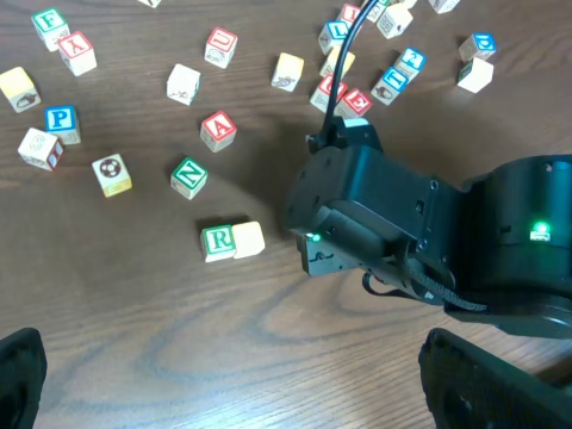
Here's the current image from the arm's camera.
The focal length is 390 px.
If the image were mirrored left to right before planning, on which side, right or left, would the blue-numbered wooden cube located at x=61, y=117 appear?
right

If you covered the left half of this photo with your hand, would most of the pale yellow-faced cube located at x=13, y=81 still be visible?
no

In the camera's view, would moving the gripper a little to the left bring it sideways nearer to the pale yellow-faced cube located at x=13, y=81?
yes

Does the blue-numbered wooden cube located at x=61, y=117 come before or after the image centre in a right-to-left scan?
after

